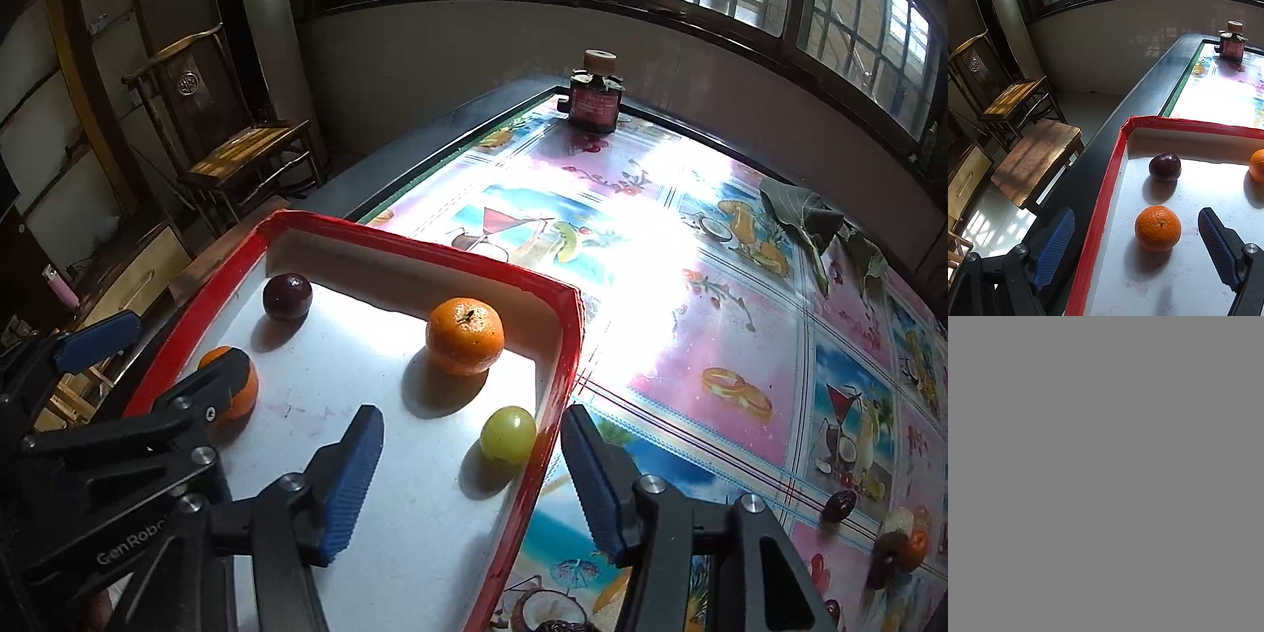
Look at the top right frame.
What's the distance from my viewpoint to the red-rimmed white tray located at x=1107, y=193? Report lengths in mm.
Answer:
165mm.
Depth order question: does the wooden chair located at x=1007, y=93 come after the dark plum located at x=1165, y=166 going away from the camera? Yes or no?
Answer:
Yes.
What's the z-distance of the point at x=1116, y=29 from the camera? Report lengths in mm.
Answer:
1102mm.
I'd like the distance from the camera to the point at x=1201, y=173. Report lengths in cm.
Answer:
17.5cm.
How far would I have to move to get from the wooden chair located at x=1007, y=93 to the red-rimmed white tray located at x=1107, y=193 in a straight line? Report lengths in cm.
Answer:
135.2cm.
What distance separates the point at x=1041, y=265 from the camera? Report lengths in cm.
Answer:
7.2cm.
